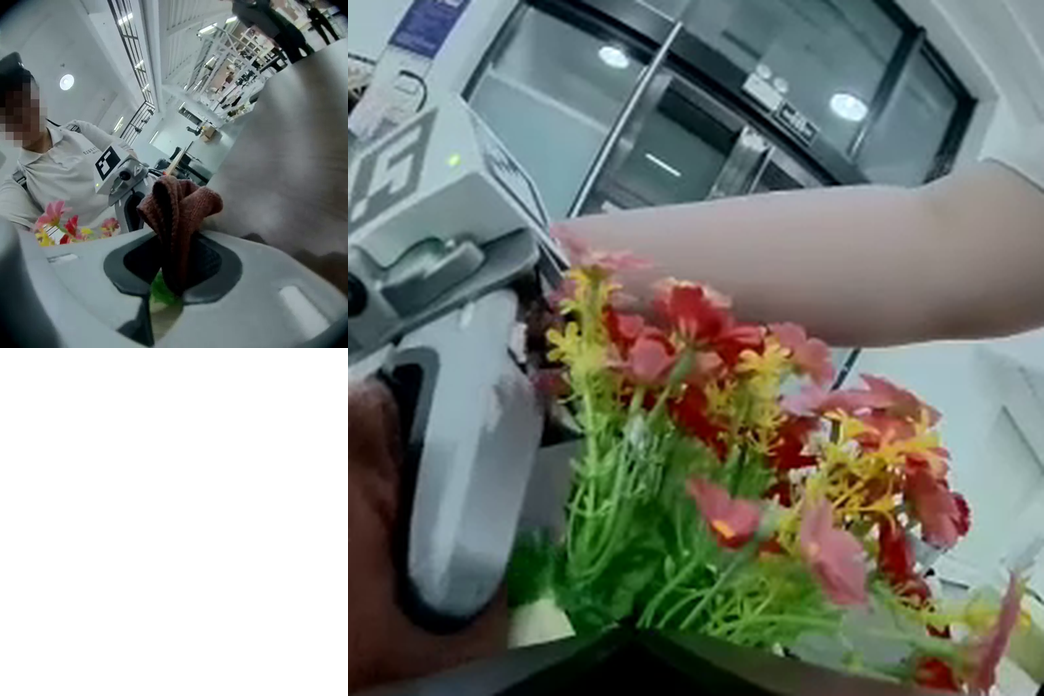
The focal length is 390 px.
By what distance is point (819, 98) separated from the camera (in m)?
3.04

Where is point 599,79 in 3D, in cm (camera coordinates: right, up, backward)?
(-55.0, 176.6, -237.7)

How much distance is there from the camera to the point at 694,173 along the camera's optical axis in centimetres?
273.8

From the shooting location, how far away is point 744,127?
276.8 cm

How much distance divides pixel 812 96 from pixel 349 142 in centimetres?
314.1

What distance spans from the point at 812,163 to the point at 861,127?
75.2 centimetres

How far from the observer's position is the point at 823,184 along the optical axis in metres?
3.12

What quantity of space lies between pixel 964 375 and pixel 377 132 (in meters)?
5.05

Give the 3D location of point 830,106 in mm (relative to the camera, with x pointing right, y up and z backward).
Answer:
(1116, 1985, -3094)

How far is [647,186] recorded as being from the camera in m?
2.64

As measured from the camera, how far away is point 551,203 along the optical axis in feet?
7.90

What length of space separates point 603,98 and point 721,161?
885 millimetres

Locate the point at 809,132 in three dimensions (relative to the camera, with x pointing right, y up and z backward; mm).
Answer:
(859, 1612, -2881)

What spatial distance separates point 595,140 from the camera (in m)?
2.44

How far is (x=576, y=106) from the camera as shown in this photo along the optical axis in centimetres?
235.8

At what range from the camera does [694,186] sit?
2.75 m
